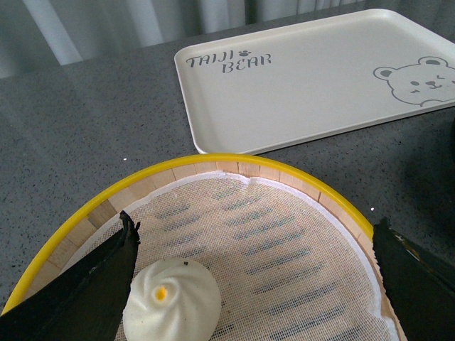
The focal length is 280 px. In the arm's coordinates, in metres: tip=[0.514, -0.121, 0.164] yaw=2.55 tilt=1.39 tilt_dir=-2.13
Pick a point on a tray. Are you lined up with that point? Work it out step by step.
Tray: pixel (263, 91)
Going straight down, the gripper lands at: (263, 338)
Gap right in the image ≈ 0.028 m
Gap up in the image ≈ 0.307 m
Image right, in the arm's axes = (cos(yaw), sin(yaw)) = (cos(2.55), sin(2.55)) = (-0.830, 0.558)
Image up, in the arm's axes = (-sin(yaw), cos(yaw)) = (-0.558, -0.830)
Move = gap right * image right + gap up * image up = 0.028 * (-0.830, 0.558) + 0.307 * (-0.558, -0.830) = (-0.195, -0.239) m
New position = tip + move = (0.514, -0.121) + (-0.195, -0.239) = (0.319, -0.360) m
Distance to move = sqrt((-0.195)^2 + (-0.239)^2) = 0.308 m
Lined up (within 0.02 m)? 0.308 >= 0.02, so no
